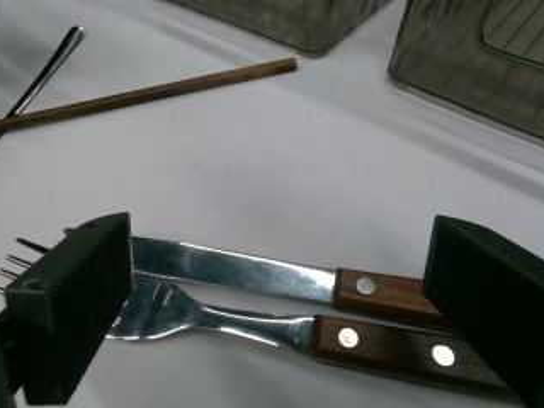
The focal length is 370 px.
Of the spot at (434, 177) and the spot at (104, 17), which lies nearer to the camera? The spot at (434, 177)
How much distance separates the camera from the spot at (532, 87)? Around 6.3 inches
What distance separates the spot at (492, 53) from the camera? Around 6.2 inches
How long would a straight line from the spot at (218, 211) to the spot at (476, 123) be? Around 5.0 inches
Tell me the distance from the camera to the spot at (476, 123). Around 7.1 inches
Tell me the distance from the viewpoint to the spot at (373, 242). Around 5.6 inches
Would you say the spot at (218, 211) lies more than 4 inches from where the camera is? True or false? True
